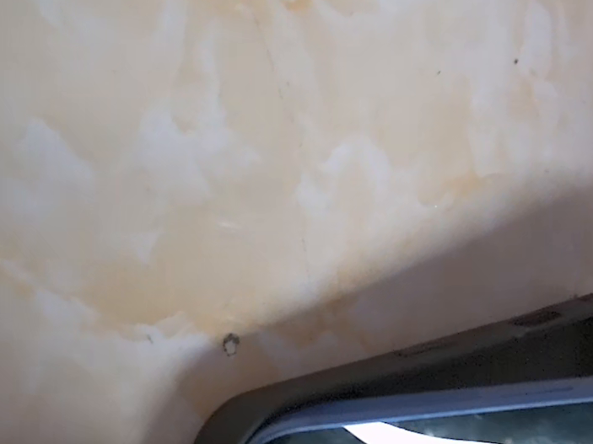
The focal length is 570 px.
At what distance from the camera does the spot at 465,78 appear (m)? 0.137
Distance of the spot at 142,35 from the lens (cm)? 8.7
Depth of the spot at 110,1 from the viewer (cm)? 8.3
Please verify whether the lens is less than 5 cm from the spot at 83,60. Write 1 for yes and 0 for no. 0
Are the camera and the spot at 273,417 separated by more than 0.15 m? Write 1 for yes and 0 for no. 0
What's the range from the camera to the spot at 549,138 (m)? 0.161
